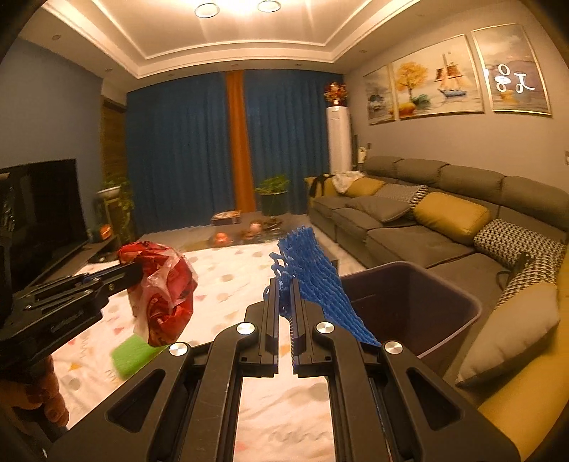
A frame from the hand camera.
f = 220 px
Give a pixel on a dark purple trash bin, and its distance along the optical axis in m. (x=409, y=306), 0.387 m
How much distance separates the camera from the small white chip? No small white chip in view
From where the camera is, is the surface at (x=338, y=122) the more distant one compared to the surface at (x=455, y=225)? Yes
